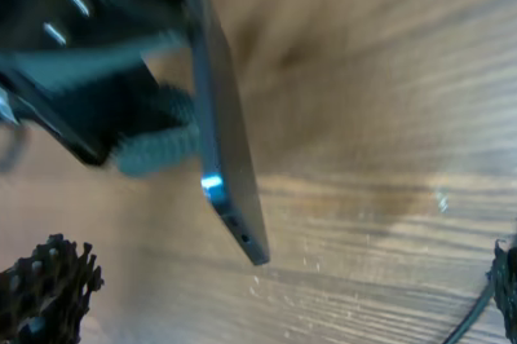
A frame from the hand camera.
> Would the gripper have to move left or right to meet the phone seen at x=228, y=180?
left
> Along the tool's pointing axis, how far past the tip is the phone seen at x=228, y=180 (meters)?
0.057
